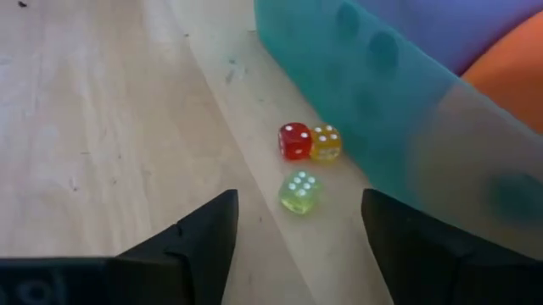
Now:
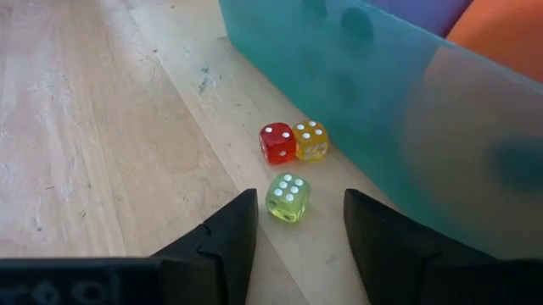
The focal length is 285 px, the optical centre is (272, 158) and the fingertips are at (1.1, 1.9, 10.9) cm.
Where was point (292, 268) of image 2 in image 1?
[296, 254]
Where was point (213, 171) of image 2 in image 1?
[233, 159]
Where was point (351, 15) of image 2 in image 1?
[380, 39]
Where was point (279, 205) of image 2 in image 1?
[291, 198]
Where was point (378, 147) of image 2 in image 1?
[387, 159]
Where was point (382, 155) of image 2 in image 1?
[389, 166]
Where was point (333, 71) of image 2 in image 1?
[355, 87]
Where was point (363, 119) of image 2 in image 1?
[376, 132]
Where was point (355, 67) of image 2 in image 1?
[374, 88]
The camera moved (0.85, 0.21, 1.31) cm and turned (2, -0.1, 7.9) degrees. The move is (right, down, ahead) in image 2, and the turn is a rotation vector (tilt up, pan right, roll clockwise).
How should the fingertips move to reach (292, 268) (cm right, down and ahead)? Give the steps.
Match in image 1: (296, 254)
Lens distortion: small
With the camera's turn undone = (296, 254) rotated by (-2, 0.1, -7.9) degrees = (311, 261)
Disparity in x = 311 - 292 = 19 px
Pixels from centre = 311 - 272 = 39 px
Depth = (focal length * move right - pixels from centre * move ahead) / disparity = (285 * 0.85 - 39 * 1.31) / 19 = (242.25 - 51.09) / 19 = 191.16 / 19 = 10.1 cm
Right of the camera = (x - centre x) * depth / focal length = (292 - 272) * 10.1 / 285 = 0.7 cm
Down from the camera = (y - centre y) * depth / focal length = (268 - 158) * 10.1 / 285 = 3.9 cm
From the fingertips = (right, down, depth) - fingertips = (0.7, 3.9, 10.1) - (1.1, 1.9, 10.9) = (-0.4, 2.0, -0.8) cm
If I closed now, would that point be between the fingertips? maybe
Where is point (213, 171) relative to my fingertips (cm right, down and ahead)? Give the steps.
Match in image 1: (233, 159)
Lens distortion: small
With the camera's turn undone = (233, 159) rotated by (-2, 0.1, -7.9) degrees = (235, 174)
Disparity in x = 235 - 213 = 22 px
Pixels from centre = 235 - 272 = -37 px
Depth = (focal length * move right - pixels from centre * move ahead) / disparity = (285 * 0.85 - (-37) * 1.31) / 22 = (242.25 - (-48.47)) / 22 = 290.72 / 22 = 13.2 cm
Right of the camera = (x - centre x) * depth / focal length = (213 - 272) * 13.2 / 285 = -2.7 cm
Down from the camera = (y - centre y) * depth / focal length = (171 - 158) * 13.2 / 285 = 0.6 cm
From the fingertips = (right, down, depth) - fingertips = (-2.7, 0.6, 13.2) - (1.1, 1.9, 10.9) = (-3.8, -1.3, 2.3) cm
If I closed now, would that point be between the fingertips? no
